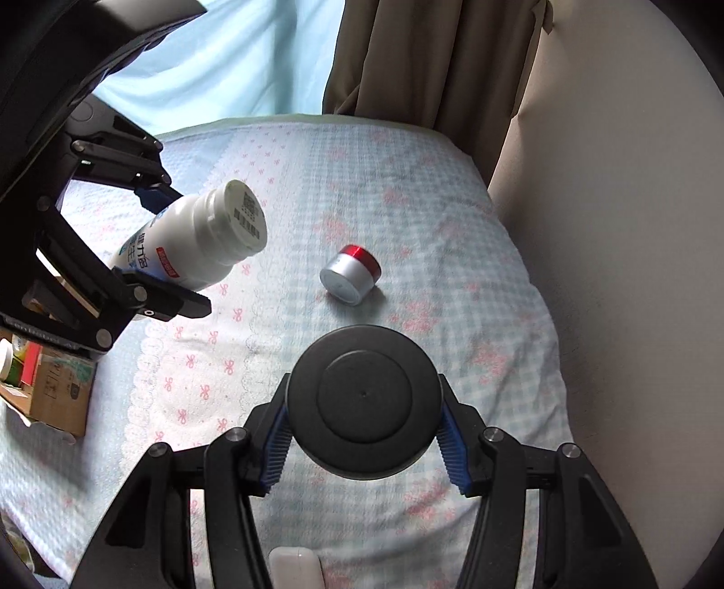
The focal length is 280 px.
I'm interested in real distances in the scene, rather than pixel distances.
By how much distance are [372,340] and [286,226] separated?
310 millimetres

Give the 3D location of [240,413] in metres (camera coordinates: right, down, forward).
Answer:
(-0.117, 0.112, 0.231)

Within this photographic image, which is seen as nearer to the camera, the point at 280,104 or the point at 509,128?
the point at 509,128

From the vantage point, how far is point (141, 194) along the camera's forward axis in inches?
4.32

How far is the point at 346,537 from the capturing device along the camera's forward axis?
0.558 ft

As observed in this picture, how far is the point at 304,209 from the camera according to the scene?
1.242ft

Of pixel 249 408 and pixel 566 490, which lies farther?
pixel 249 408

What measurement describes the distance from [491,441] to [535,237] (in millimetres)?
608

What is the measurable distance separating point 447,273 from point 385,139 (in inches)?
13.89

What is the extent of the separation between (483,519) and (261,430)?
6.7 centimetres

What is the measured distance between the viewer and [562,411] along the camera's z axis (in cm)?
25.2

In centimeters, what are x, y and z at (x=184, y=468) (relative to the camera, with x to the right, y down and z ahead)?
(-5.3, 5.0, 5.8)

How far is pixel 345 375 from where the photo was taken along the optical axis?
0.081m

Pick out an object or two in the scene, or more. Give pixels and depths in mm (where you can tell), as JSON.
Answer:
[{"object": "brown curtain", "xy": [407, 59]}, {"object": "cardboard box", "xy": [54, 390]}, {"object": "pale wall", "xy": [634, 227]}, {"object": "black-lidded jar", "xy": [364, 404], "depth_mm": 77}, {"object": "red-capped jar", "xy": [352, 274], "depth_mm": 271}, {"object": "checked bedspread", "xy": [475, 281], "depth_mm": 334}]

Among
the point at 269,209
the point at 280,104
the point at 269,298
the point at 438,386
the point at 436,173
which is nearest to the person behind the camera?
the point at 438,386

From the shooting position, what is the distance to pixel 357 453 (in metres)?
0.071

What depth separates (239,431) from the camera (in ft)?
0.235

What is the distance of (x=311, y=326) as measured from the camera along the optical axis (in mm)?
286
